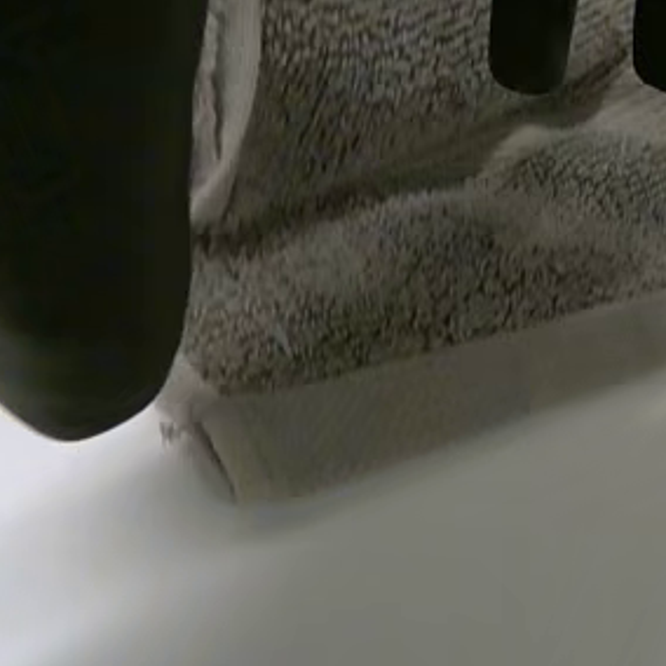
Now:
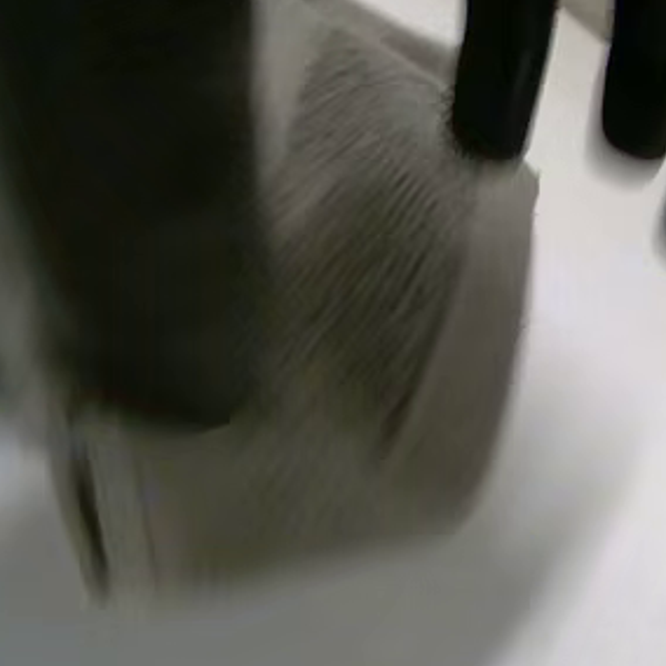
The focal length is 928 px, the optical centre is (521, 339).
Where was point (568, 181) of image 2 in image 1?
out of view
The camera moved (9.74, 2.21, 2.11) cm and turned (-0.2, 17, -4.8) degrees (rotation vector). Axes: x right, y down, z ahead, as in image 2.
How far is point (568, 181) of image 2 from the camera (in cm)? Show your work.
In image 1: out of view, so can't triangulate
Depth ≈ 41.8 cm
